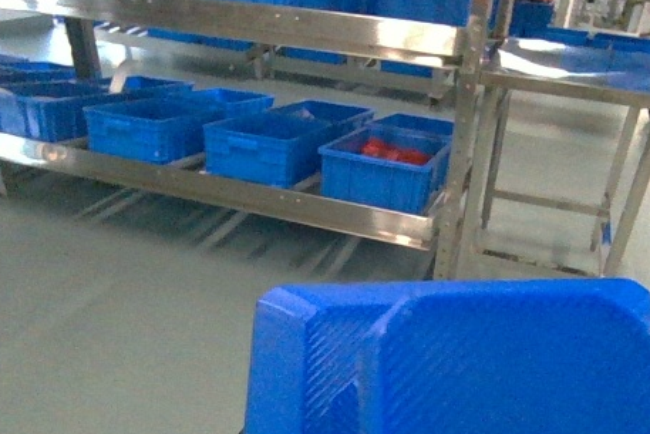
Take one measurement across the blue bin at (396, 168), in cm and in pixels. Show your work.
Real size ≈ 39.5 cm
Opposite edges: (322, 154), (442, 178)
Size in the image = √((442 - 322)² + (178 - 154)²) = 122 px
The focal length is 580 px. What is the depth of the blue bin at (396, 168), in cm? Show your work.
Depth = focal length × real size / size in the image = 580 × 39.5 / 122 = 187.8 cm
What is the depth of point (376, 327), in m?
0.062
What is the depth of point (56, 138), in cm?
212.8
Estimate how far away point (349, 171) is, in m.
1.817
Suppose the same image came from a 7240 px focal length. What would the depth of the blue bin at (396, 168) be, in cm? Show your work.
Depth = focal length × real size / size in the image = 7240 × 39.5 / 122 = 2344.1 cm
